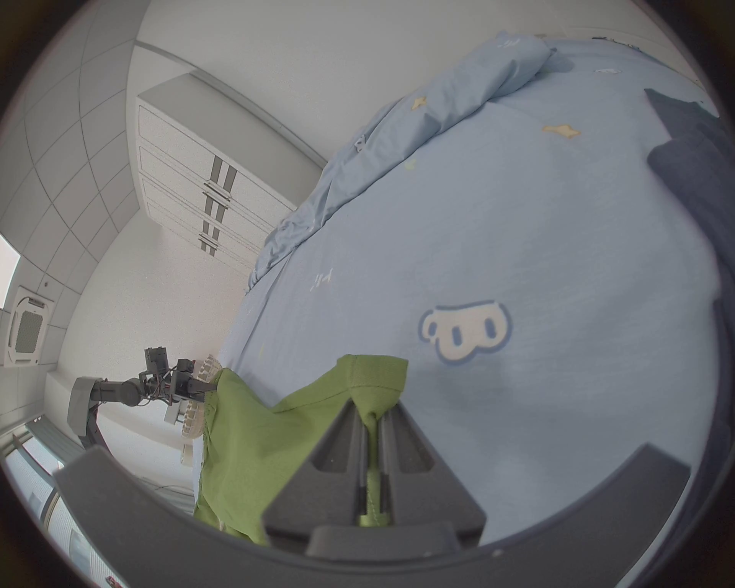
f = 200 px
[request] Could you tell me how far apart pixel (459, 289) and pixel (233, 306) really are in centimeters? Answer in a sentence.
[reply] Measured in 3D, the distance from pixel (459, 289) to pixel (233, 306) is 283.6 cm.
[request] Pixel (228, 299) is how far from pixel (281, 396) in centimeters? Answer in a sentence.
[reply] Measured point to point, pixel (281, 396) and pixel (228, 299) are 264.3 cm apart.
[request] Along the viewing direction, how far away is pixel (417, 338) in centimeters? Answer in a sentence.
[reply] Judging by eye, pixel (417, 338) is 12.2 cm from the camera.
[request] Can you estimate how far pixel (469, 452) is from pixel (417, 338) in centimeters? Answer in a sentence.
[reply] The estimated distance from pixel (469, 452) to pixel (417, 338) is 7.0 cm.
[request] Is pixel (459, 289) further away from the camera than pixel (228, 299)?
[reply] no
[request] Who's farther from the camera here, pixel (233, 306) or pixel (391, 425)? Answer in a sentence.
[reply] Between pixel (233, 306) and pixel (391, 425), the more distant from the lens is pixel (233, 306).
